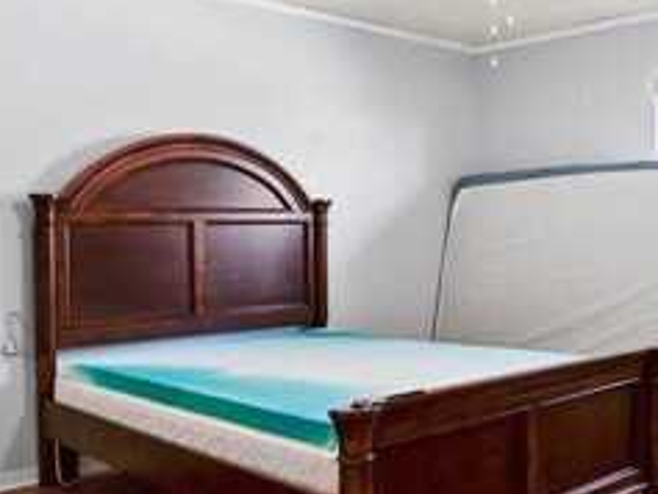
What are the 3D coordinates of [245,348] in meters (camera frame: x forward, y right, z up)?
(4.17, -0.37, -0.48)

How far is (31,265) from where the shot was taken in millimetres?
4172

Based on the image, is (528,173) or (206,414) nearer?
(206,414)

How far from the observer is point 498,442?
2.84 m

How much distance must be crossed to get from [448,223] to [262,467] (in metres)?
3.33

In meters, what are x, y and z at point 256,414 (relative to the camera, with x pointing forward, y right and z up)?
(2.85, -0.22, -0.54)

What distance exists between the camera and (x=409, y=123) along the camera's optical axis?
18.5 ft

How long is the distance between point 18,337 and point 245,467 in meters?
1.73

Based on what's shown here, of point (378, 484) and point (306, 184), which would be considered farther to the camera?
point (306, 184)

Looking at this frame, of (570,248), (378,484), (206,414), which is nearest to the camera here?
(378,484)

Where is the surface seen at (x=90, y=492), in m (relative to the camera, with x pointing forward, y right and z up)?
(4.08, -1.04, -1.11)

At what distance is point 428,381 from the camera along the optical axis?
9.89ft

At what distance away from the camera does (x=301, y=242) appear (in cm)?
498

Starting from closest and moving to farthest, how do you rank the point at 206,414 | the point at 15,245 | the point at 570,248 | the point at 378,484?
the point at 378,484
the point at 206,414
the point at 15,245
the point at 570,248

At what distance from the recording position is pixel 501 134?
5.85 metres

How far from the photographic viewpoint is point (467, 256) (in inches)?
219

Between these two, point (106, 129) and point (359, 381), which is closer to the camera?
point (359, 381)

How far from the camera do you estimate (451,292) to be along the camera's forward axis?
18.5ft

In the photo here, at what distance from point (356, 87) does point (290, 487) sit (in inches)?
126

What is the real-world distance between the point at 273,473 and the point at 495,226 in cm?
306

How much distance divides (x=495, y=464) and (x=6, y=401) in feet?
7.83

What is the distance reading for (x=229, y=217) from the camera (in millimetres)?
4627

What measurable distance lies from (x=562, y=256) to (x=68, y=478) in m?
2.87
